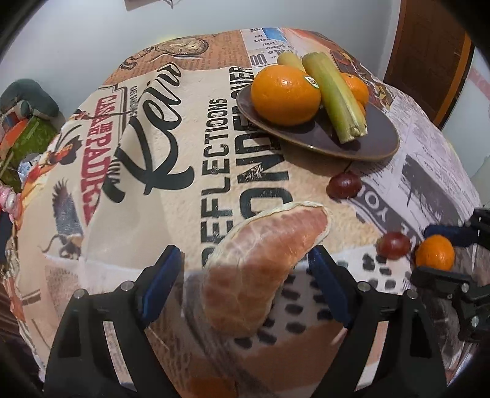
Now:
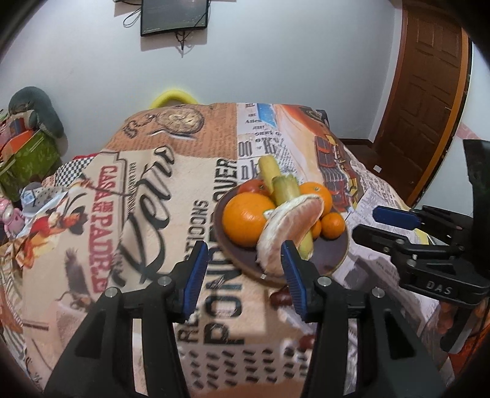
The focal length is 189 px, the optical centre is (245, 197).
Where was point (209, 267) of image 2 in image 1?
[239, 156]
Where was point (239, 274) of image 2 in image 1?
[281, 160]
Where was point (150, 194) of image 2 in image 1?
[155, 100]
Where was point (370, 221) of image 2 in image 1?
[407, 123]
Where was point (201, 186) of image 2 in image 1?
[215, 89]
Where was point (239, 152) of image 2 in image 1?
[252, 62]
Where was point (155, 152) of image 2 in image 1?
[158, 69]
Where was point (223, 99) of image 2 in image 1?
hidden
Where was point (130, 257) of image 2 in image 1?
[132, 163]
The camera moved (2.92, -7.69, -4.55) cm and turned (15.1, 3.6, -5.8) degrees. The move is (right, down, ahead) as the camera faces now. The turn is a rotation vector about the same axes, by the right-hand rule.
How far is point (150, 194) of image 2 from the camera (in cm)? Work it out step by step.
Match in image 1: (155, 100)
Lens distortion: too large to triangulate
Depth by eye ≈ 26.5 cm
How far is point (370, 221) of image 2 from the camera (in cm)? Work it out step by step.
Match in image 1: (407, 123)
Lens distortion: too large to triangulate
Depth by eye ≈ 27.8 cm
